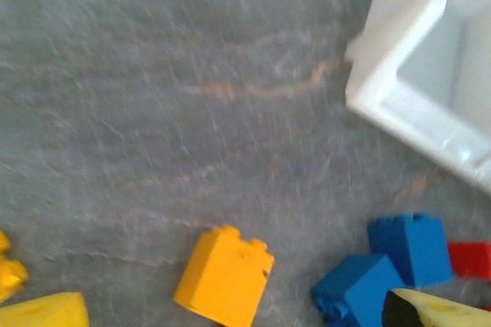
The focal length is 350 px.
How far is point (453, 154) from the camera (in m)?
0.23
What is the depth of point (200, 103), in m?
0.21
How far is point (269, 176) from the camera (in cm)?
21.5
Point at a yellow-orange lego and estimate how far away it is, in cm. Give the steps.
Location: (224, 280)
Edge pixels: (209, 317), (243, 241)
Span in pixels = sqrt((243 - 209)^2 + (317 - 241)^2) = 83 px
Real span ≈ 3.8 cm
Depth = focal length * real span / span in pixels = 350 * 3.8 / 83 = 16.0 cm
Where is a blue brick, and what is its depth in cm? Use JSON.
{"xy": [350, 295], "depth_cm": 18.3}
